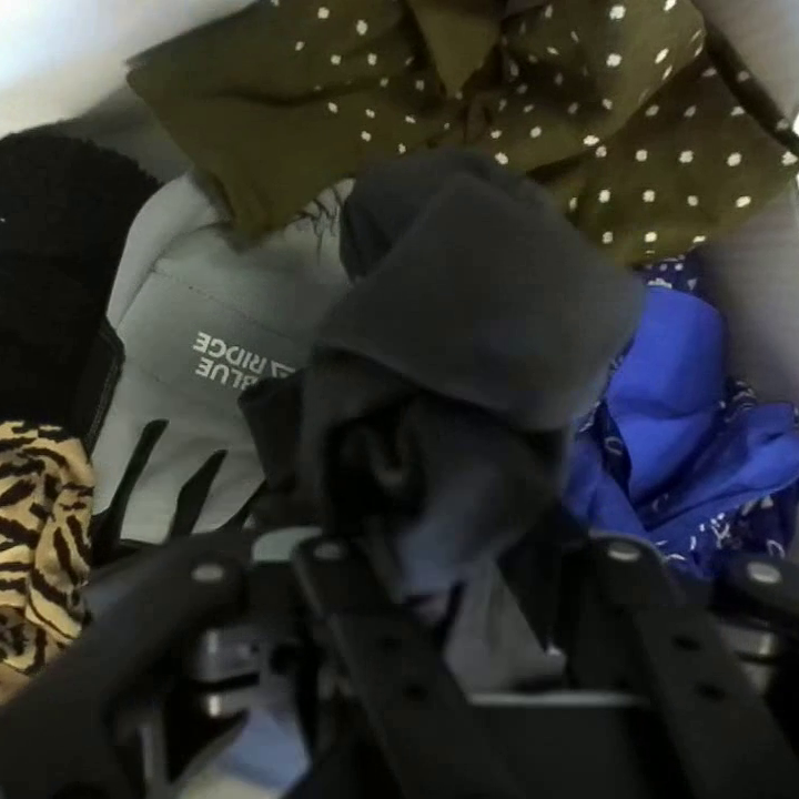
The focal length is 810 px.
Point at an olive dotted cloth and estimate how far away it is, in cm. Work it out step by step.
Pixel: (595, 90)
Endpoints: (169, 132), (790, 132)
Span in the image = 790 - 169 = 621 px
Actual span ~ 19.3 cm
Distance from the camera = focal length * actual span / span in the image = 810 * 19.3 / 621 = 25.2 cm
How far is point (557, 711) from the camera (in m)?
0.09
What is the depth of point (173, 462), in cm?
31.9
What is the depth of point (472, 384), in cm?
13.8
